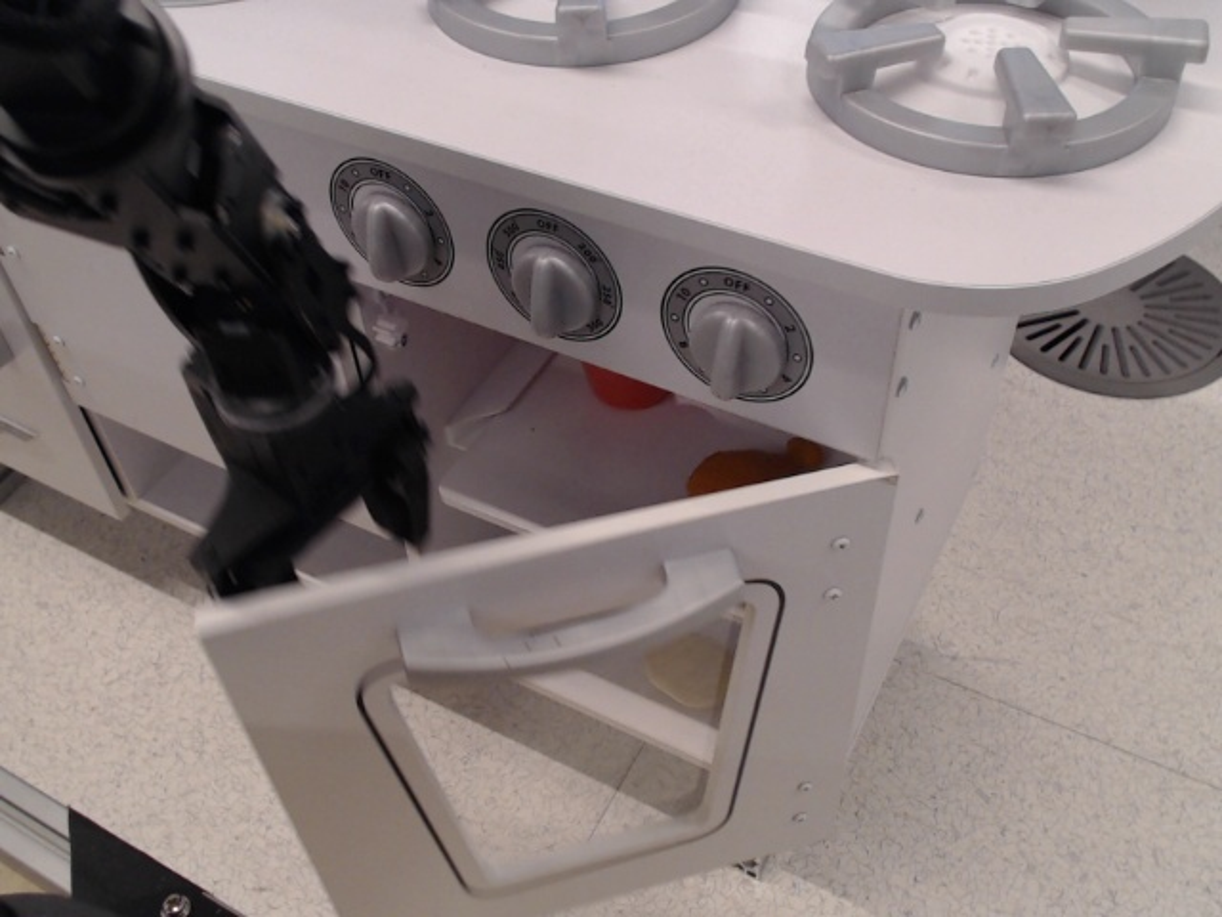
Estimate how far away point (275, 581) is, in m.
0.404
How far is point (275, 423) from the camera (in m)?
0.368
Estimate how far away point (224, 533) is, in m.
0.396
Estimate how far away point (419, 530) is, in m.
0.465
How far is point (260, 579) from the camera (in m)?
0.401
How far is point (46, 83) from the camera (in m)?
0.235
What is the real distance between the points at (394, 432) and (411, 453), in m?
0.010
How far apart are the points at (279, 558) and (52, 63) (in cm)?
21.5
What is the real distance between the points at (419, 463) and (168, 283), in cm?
12.5
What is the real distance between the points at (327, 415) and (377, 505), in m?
0.086
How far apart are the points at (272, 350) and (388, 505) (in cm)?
12.1
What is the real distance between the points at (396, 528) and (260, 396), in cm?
11.7
